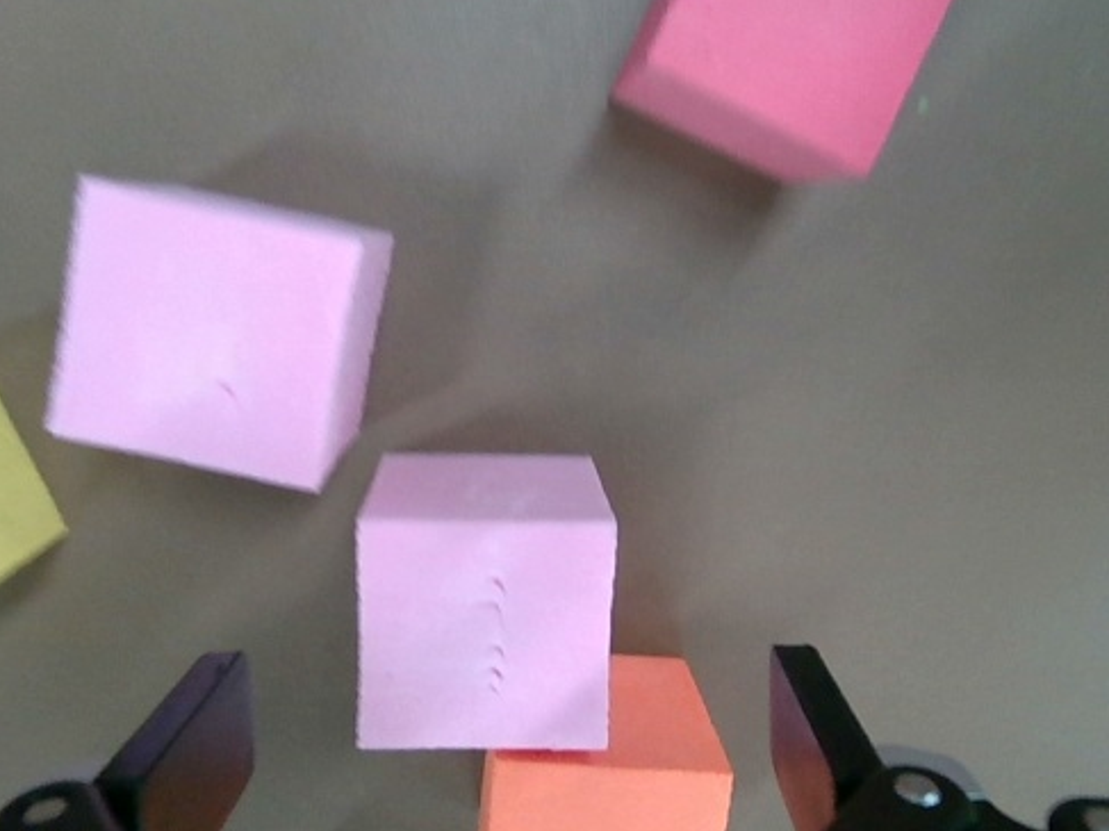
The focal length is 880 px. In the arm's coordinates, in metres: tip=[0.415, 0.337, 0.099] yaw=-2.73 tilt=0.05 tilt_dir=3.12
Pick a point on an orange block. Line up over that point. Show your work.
Orange block: at (602, 786)
Going straight down, the gripper lands at: (513, 564)
Error right in the picture ≈ 0.022 m
Error up in the picture ≈ -0.061 m
Picture right, in the arm's axes = (cos(yaw), sin(yaw)) = (cos(-2.73), sin(-2.73)) = (-0.916, -0.400)
Picture up, in the arm's axes = (-sin(yaw), cos(yaw)) = (0.400, -0.916)
Move = error right × picture right + error up × picture up = 0.022 × (-0.916, -0.400) + (-0.061) × (0.400, -0.916) = (-0.045, 0.047) m
New position = tip + move = (0.415, 0.337) + (-0.045, 0.047) = (0.370, 0.384) m
Length of the move = √((-0.045)² + 0.047²) = 0.065 m
Lined up to begin with (within 0.02 m)? 0.065 ≥ 0.02, so no
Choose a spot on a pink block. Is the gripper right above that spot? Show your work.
Pink block: at (486, 597)
Going straight down, the gripper lands at: (513, 564)
Error right in the picture ≈ -0.007 m
Error up in the picture ≈ -0.008 m
Picture right, in the arm's axes = (cos(yaw), sin(yaw)) = (cos(-2.73), sin(-2.73)) = (-0.916, -0.400)
Picture up, in the arm's axes = (-sin(yaw), cos(yaw)) = (0.400, -0.916)
Move = error right × picture right + error up × picture up = -0.007 × (-0.916, -0.400) + (-0.008) × (0.400, -0.916) = (0.003, 0.010) m
New position = tip + move = (0.415, 0.337) + (0.003, 0.010) = (0.418, 0.347) m
Length of the move = √(0.003² + 0.010²) = 0.010 m
Lined up (within 0.02 m)? 0.010 < 0.02, so yes
